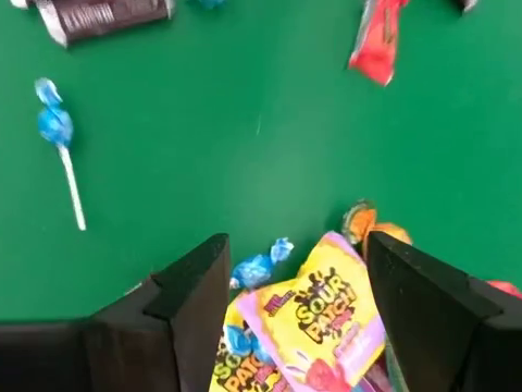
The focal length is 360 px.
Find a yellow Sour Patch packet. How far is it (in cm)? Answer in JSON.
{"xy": [311, 316], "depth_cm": 20.1}
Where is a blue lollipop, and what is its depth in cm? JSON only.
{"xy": [54, 124], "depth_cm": 21.2}
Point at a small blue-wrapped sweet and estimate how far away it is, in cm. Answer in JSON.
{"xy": [253, 271], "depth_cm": 21.5}
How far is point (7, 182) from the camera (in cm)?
21.7
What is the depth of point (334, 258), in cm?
21.2
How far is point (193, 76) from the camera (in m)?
0.248
